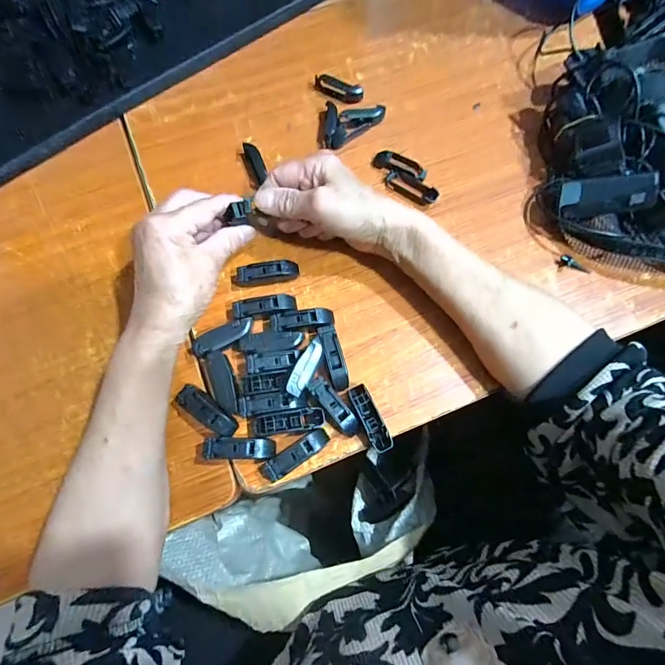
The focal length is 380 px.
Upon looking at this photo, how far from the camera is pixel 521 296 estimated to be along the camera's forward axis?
29.9 centimetres

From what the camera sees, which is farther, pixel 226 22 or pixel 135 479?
pixel 226 22

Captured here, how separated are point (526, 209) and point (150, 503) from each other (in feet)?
1.40

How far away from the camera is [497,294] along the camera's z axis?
0.985ft

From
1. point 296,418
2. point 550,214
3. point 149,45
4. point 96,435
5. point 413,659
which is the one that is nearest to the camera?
point 413,659

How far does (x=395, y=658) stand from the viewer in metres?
0.23

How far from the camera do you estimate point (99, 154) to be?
408mm

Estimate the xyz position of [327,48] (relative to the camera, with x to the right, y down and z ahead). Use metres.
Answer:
(-0.006, -0.341, 0.461)

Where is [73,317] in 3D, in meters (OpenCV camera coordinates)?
(-0.238, -0.014, 0.353)

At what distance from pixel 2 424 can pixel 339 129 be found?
1.368 feet

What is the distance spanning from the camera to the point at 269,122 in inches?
16.77

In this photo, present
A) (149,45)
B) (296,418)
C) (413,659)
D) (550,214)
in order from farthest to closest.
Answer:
(149,45) → (550,214) → (296,418) → (413,659)

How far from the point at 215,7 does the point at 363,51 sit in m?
0.19

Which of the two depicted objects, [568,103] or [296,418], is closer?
[296,418]

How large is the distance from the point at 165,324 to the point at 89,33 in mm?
368

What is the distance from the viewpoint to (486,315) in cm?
30.4

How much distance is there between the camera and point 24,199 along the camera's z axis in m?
0.40

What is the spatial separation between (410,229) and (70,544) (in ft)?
1.05

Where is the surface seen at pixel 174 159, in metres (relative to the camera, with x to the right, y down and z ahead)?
(-0.168, -0.184, 0.407)

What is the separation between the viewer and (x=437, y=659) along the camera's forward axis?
22.2cm

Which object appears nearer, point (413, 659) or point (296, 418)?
point (413, 659)

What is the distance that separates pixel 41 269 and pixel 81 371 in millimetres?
115

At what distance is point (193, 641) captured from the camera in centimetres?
34.2
